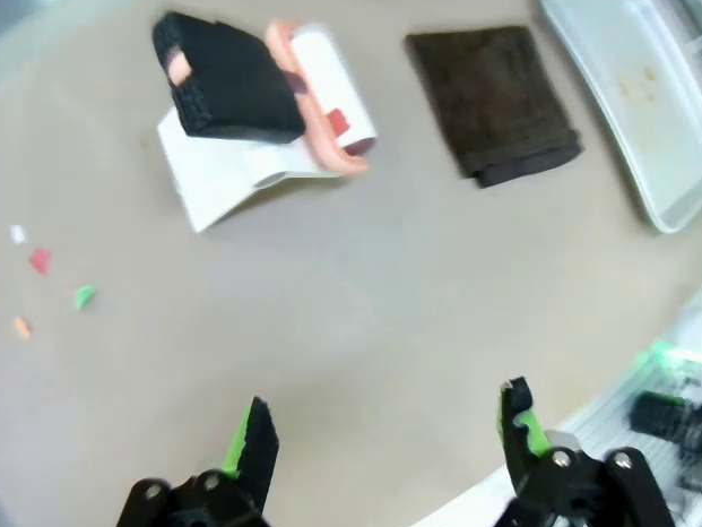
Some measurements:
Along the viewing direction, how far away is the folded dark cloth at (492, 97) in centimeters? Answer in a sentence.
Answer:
In camera coordinates, the folded dark cloth at (492, 97) has a depth of 37.4 centimetres.
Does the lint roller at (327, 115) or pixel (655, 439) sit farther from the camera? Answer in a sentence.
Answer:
Measured from the camera, the farther of the lint roller at (327, 115) and pixel (655, 439) is pixel (655, 439).
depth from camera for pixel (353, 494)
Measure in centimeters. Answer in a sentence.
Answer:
From the viewpoint of this photo, pixel (353, 494) is 33.2 centimetres away.
